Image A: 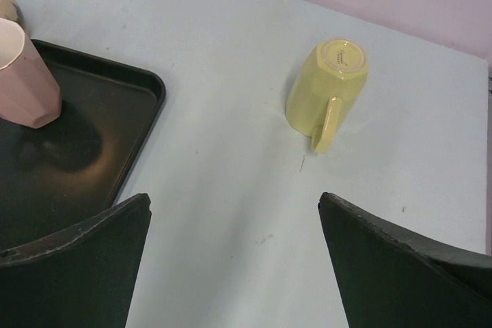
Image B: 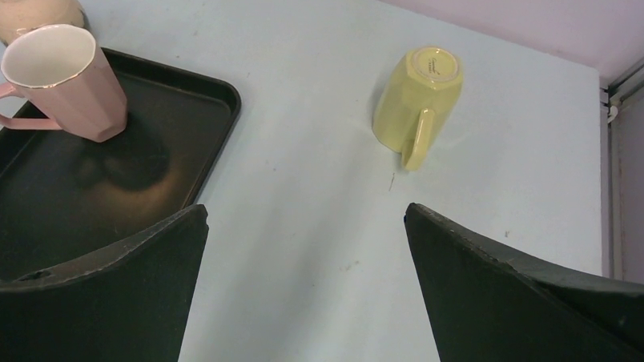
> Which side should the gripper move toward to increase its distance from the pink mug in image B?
right
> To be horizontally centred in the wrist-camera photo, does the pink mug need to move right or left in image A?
right
